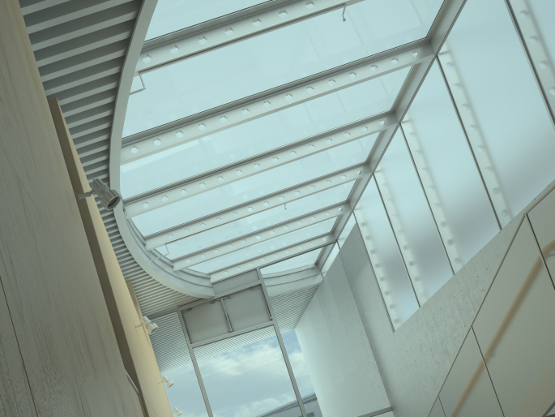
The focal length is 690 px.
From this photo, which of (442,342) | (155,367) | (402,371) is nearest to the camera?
(155,367)

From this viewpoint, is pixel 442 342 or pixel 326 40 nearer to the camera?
pixel 326 40

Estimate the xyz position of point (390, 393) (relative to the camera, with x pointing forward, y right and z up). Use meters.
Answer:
(14.77, 2.50, -3.94)

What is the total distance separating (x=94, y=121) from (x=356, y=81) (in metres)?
3.72

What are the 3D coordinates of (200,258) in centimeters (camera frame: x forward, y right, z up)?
(1408, -154, -98)

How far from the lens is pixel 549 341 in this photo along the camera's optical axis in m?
5.53

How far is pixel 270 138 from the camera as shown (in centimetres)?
1083

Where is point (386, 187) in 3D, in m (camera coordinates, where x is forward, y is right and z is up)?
(12.72, 1.89, 0.32)

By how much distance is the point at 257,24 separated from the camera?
8.23 metres

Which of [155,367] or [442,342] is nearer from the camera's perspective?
[155,367]

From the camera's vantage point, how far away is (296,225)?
14.6 metres

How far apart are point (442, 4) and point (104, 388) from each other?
8.45 metres

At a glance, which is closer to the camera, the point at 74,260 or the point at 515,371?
the point at 74,260

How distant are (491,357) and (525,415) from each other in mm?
678

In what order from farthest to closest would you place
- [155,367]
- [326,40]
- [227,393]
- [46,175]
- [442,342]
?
[227,393], [442,342], [155,367], [326,40], [46,175]

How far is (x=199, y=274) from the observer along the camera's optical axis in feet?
50.0

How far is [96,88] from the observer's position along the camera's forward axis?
7069 millimetres

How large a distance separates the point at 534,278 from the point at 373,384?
9.99 m

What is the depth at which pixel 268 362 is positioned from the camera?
15.0m

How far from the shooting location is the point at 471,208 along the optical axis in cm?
986

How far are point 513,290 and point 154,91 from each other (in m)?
4.67

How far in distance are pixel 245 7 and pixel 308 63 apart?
168cm

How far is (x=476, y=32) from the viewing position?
357 inches
